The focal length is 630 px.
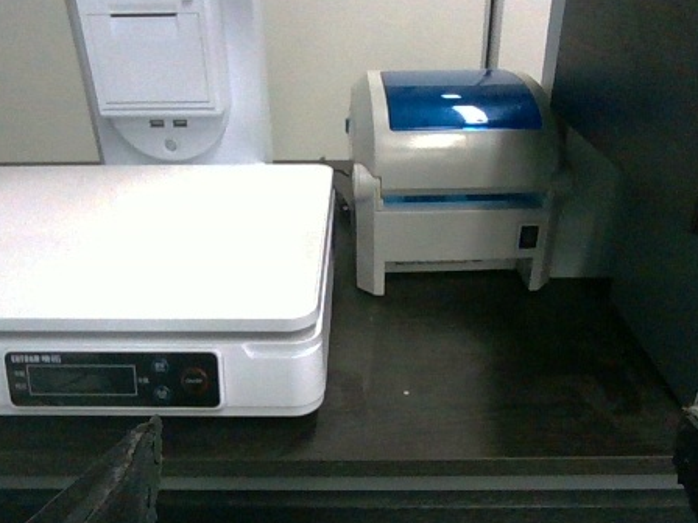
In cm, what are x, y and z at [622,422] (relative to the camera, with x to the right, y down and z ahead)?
(18.3, 10.9, 41.6)

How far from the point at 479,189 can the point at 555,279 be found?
0.133 m

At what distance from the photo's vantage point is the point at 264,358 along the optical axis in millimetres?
381

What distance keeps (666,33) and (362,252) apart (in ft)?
0.967

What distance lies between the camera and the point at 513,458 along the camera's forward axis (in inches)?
15.43

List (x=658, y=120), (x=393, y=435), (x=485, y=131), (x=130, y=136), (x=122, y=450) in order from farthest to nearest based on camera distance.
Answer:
(x=130, y=136), (x=485, y=131), (x=393, y=435), (x=658, y=120), (x=122, y=450)

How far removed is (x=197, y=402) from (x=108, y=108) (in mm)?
376

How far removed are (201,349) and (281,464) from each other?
0.088 meters

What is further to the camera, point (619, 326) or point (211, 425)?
point (619, 326)

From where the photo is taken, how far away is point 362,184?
0.515 m

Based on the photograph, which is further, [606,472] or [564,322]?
[564,322]

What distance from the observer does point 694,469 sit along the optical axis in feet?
0.298

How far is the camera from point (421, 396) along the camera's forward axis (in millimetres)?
445

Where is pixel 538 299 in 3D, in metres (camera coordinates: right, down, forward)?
(0.168, 0.034, 0.558)

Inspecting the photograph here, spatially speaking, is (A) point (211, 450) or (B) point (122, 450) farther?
(A) point (211, 450)

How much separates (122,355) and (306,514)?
154mm

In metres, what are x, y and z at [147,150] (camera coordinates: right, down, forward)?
(-0.214, -0.118, 0.681)

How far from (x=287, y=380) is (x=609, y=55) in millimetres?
294

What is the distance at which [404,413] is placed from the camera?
1.408 ft

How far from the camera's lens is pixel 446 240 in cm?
53.8

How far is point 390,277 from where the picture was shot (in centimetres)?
59.5

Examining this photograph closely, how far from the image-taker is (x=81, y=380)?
38.0 cm

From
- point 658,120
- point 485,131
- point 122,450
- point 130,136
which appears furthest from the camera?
point 130,136
